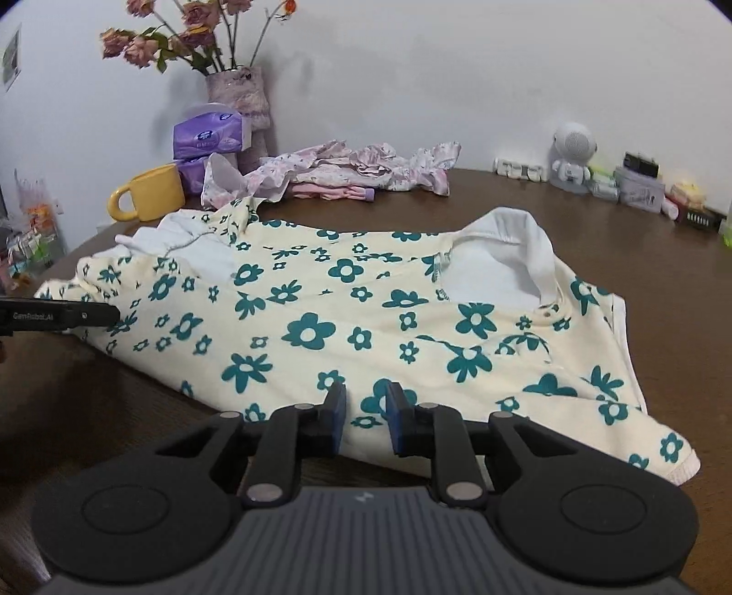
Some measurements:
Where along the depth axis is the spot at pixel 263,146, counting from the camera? ~66.8 cm.
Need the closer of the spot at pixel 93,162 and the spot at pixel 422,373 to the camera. The spot at pixel 422,373.
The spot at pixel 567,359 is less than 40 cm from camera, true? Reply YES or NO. YES.
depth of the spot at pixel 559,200 ~46.5 cm.
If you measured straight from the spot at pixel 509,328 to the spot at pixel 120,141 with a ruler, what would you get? ~122.4 cm.
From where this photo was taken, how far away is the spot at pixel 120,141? ~80.6 cm.
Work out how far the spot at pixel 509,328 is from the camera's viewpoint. ~21.6 cm.
